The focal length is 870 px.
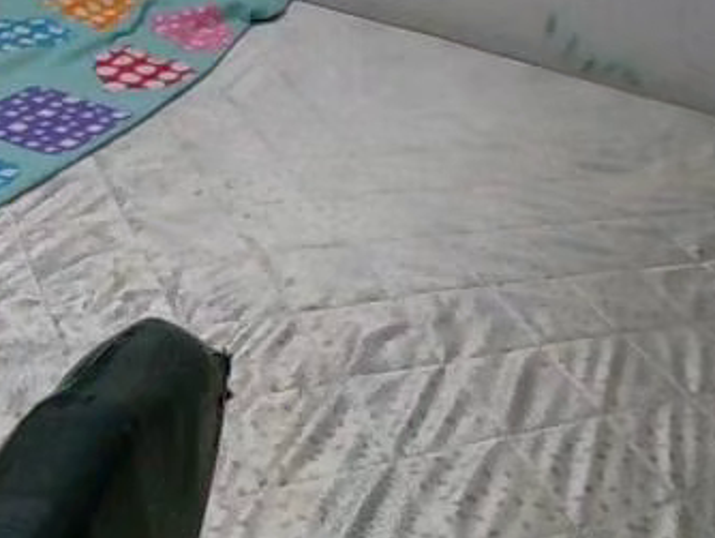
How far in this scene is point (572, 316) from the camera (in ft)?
2.676

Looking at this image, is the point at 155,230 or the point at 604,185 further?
the point at 604,185

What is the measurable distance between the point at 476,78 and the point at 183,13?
43.3 centimetres

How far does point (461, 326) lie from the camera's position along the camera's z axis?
78.1 centimetres

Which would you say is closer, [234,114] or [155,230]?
[155,230]

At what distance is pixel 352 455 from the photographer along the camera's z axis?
63.2 cm

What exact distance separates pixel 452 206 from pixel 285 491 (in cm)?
45.6

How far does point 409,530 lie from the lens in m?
0.579

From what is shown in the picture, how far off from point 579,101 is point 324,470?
84.9 centimetres

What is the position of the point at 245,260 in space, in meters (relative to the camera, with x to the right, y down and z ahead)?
(-0.105, -0.006, 0.834)

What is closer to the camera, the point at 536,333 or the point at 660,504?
the point at 660,504

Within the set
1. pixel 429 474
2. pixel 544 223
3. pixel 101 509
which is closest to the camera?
pixel 101 509

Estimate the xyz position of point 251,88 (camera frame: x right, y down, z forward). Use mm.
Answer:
(-136, -229, 1168)

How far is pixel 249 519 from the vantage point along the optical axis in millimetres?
573

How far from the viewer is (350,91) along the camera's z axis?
3.950 feet

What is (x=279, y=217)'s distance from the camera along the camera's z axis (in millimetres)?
906

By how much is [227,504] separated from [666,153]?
83.5cm

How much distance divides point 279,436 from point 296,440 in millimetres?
13

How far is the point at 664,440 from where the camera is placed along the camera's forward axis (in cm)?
68.4

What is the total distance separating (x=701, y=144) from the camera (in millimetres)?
1213

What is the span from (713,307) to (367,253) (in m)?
0.355

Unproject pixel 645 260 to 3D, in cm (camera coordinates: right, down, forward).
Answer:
(30.8, -0.9, 92.3)

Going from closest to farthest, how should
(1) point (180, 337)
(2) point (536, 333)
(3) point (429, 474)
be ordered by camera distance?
(1) point (180, 337), (3) point (429, 474), (2) point (536, 333)
